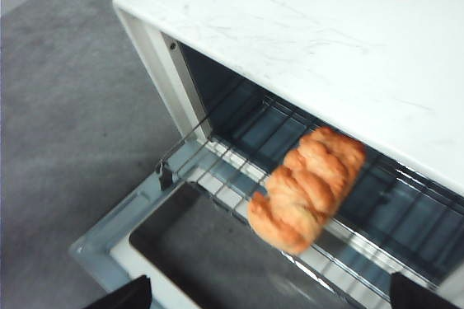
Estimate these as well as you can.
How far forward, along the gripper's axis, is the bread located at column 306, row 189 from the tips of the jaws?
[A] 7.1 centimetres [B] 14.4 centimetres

[B]

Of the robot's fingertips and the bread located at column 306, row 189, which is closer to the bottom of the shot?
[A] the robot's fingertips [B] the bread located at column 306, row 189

[A]

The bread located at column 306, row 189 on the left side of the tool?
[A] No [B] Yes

[A]

